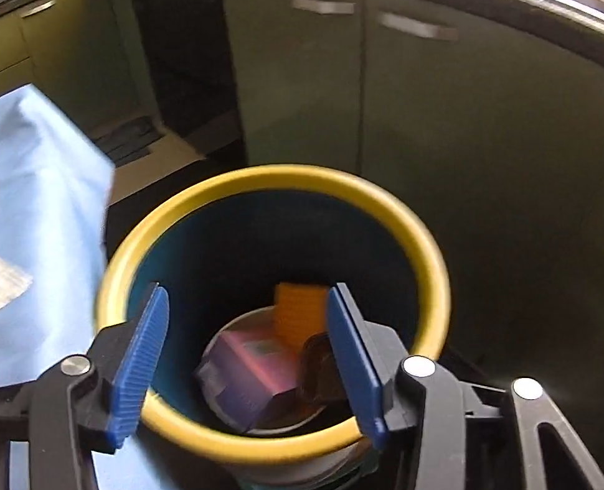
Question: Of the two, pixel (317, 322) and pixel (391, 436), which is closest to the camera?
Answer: pixel (391, 436)

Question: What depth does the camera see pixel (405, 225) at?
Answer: about 0.270 metres

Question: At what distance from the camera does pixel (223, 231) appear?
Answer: about 0.326 metres

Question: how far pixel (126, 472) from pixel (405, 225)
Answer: about 0.233 metres

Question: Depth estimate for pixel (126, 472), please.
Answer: about 0.140 metres

